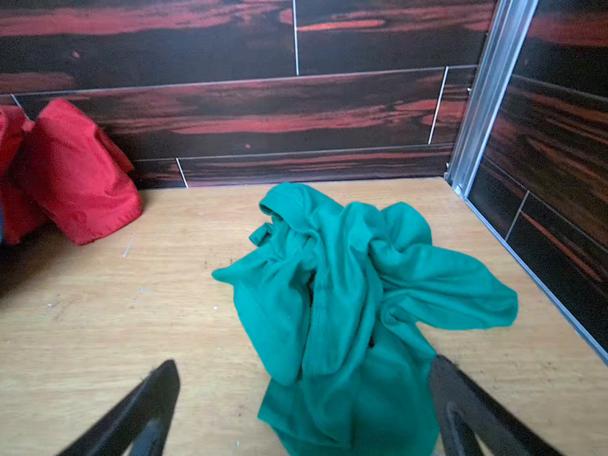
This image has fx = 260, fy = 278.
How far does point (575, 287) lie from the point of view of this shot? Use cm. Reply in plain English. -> The estimated depth of point (575, 287) from the camera is 28.0 centimetres.
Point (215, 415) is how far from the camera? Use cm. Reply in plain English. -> The z-distance from the camera to point (215, 415) is 17.9 centimetres.
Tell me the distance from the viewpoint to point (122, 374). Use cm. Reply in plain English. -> Point (122, 374) is at a depth of 20.1 centimetres.
